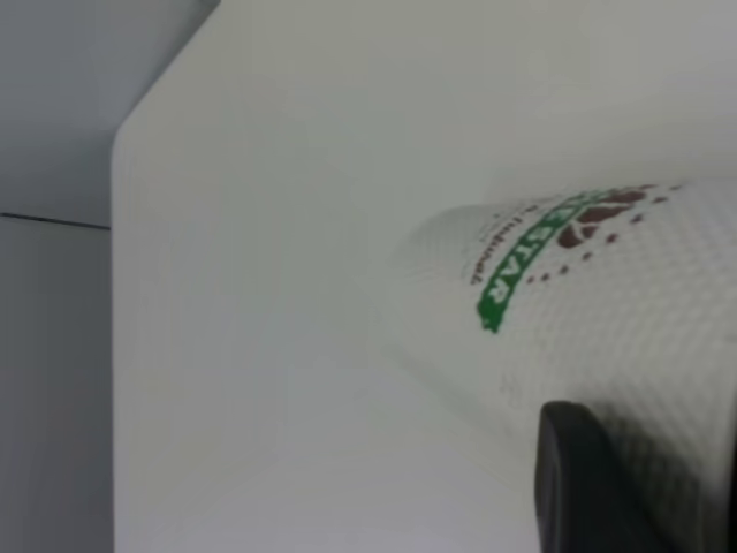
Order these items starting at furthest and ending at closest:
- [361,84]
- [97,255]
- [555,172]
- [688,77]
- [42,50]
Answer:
[97,255]
[42,50]
[361,84]
[555,172]
[688,77]

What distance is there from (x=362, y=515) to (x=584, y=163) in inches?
6.80

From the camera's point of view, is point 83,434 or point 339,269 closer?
point 339,269

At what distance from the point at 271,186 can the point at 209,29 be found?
14.5 cm

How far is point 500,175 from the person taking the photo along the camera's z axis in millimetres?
254

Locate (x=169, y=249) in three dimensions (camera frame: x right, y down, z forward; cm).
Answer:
(-14.2, -2.4, 48.6)

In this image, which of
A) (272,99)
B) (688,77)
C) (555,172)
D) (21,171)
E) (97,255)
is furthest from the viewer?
(97,255)

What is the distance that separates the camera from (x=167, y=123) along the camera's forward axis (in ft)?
1.662

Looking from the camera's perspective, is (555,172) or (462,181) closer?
(555,172)

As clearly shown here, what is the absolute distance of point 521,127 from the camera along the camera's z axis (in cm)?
24.9

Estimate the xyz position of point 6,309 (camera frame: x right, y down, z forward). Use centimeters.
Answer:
(-36.6, 2.4, 70.6)

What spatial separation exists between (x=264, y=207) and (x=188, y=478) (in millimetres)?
178

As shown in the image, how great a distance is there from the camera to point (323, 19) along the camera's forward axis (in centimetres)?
35.5

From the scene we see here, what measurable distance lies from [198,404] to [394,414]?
186mm

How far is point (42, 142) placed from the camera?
2.065 ft

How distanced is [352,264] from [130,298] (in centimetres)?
28.1

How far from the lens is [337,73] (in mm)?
341

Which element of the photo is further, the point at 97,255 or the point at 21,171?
the point at 97,255

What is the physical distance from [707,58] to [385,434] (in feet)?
0.595

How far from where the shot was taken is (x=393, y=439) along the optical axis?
29.0 centimetres

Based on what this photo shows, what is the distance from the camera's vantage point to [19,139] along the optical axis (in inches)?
24.39

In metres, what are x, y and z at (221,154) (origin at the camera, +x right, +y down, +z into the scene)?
(-0.095, -0.080, 0.433)

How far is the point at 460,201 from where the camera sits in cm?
26.9
